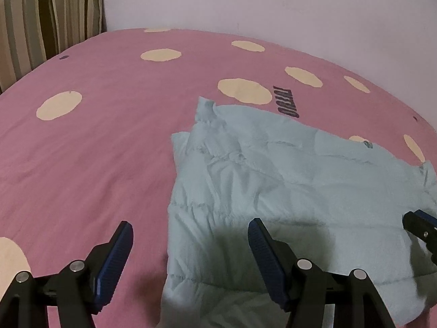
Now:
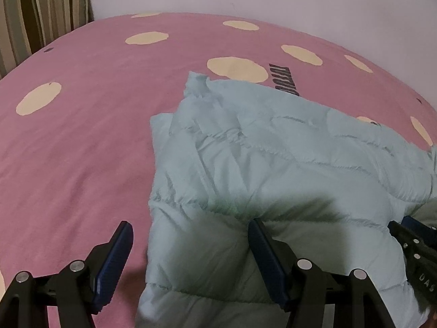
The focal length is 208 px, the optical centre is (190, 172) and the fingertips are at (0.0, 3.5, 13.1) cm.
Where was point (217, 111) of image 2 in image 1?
[221, 136]
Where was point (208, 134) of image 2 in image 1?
[214, 154]
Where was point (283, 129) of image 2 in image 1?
[275, 153]
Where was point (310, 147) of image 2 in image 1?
[299, 168]
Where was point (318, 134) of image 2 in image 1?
[306, 156]
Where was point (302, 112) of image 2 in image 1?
[293, 137]
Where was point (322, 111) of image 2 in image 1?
[311, 135]
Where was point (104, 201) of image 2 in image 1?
[131, 203]
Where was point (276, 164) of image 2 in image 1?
[269, 182]
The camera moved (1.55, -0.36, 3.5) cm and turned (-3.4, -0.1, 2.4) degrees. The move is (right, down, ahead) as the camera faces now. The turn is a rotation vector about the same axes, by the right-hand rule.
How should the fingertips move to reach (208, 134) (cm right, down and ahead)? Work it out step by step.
Same point in image 1: (214, 154)
Lens distortion: too large to triangulate
Estimated depth: about 14.7 cm
Right of the camera = (x - centre x) * depth / focal length = (208 - 190) * 14.7 / 208 = 1.3 cm
Down from the camera = (y - centre y) * depth / focal length = (134 - 172) * 14.7 / 208 = -2.7 cm
From the fingertips = (right, down, depth) - fingertips = (1.3, -2.7, 14.7) - (0.0, 3.5, 13.1) = (1.3, -6.2, 1.6) cm
Between the fingers? no
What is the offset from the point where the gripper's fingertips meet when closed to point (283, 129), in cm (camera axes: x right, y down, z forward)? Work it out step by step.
Same point in image 1: (275, 153)
Lens distortion: too large to triangulate
Estimated depth: about 15.7 cm
Right of the camera: about 7.6 cm
Down from the camera: about -3.6 cm
From the fingertips = (right, down, depth) - fingertips = (7.6, -3.6, 15.7) - (0.0, 3.5, 13.1) = (7.6, -7.1, 2.6) cm
Between the fingers? no
